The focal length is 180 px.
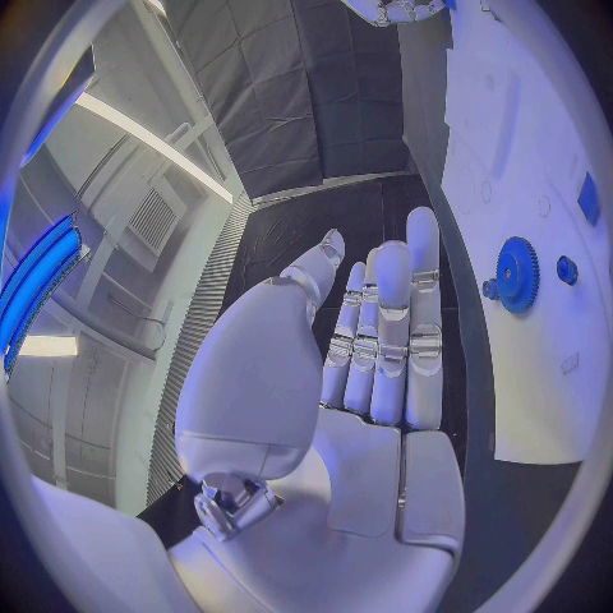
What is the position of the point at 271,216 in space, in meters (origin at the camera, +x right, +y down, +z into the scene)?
(-0.288, -0.560, 1.233)

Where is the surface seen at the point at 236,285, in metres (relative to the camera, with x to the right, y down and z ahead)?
(-0.478, -0.122, 1.087)

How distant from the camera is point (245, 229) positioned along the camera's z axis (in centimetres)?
129.5

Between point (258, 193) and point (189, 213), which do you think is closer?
point (258, 193)

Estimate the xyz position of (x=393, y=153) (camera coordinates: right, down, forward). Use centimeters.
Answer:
(51.8, -75.9, 83.0)

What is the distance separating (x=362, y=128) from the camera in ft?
2.434

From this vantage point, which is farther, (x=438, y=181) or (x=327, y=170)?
(x=327, y=170)

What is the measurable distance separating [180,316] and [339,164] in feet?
5.532

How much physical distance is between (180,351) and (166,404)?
1.315 feet

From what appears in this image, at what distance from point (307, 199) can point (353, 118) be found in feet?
1.810

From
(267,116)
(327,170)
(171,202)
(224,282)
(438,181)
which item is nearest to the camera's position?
(438,181)

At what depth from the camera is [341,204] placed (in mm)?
1007

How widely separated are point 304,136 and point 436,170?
803 mm

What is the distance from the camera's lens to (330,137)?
811 mm

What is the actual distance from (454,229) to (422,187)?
0.910 m

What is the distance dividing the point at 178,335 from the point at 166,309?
1.363 feet

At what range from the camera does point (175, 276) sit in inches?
64.37

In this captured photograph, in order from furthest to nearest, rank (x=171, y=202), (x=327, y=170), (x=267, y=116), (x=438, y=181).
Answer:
(x=171, y=202) > (x=327, y=170) > (x=267, y=116) > (x=438, y=181)

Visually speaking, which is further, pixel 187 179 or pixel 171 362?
pixel 187 179

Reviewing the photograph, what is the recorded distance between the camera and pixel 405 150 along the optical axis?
78.9cm

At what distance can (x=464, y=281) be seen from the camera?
7.98 inches

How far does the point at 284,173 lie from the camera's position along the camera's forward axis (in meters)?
1.024

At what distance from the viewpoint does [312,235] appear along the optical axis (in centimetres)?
100.6
